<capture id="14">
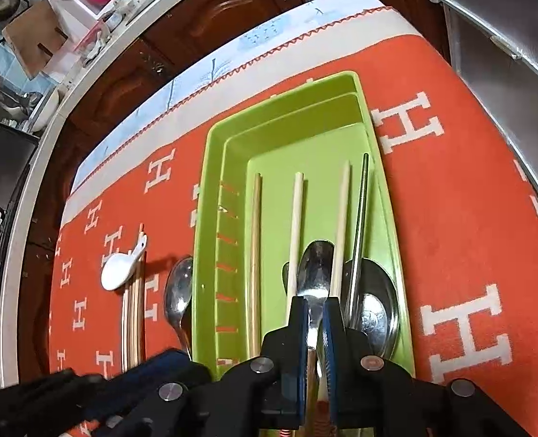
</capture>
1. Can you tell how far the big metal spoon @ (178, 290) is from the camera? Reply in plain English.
The depth is 22.5 cm.
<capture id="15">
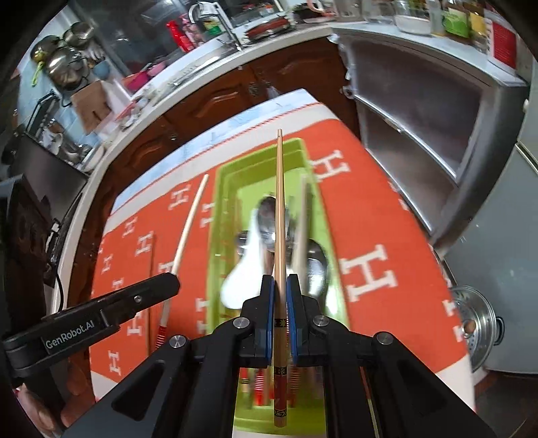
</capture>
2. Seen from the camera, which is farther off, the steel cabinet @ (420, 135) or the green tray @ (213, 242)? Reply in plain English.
The steel cabinet is the more distant one.
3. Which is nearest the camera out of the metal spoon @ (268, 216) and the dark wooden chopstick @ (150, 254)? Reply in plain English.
The metal spoon, it seems.
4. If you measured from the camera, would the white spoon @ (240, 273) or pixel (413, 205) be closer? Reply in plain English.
Should be the white spoon @ (240, 273).
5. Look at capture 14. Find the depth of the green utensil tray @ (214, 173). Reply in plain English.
The camera is 21.1 cm from the green utensil tray @ (214, 173).
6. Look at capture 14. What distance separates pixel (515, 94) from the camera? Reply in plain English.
About 45.5 cm.
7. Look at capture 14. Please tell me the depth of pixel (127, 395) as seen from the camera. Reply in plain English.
Roughly 9.1 cm from the viewpoint.
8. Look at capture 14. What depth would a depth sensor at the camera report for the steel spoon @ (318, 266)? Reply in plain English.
It's 16.6 cm away.
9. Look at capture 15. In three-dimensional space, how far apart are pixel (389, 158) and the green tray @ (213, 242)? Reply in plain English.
roughly 82.4 cm
